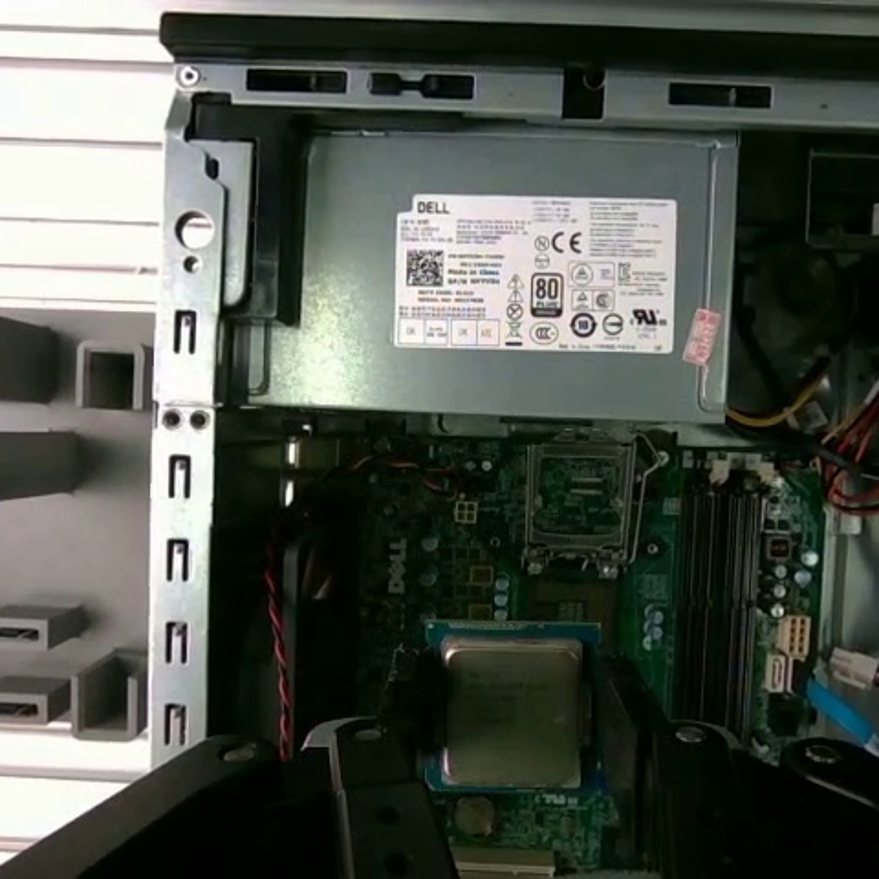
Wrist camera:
Input: Which side of the photo, top or bottom, should a crop start from so that the black-framed socket disappears before the grey power supply?
Output: bottom
Input: In a depth map where nearer surfaces are rendered brighter, which of the black-framed socket or the cpu would appear brighter?
Output: the cpu
Input: In a list sorted by decreasing x-coordinate, would an object exactly at the image centre come after or before the black-framed socket?
Output: after
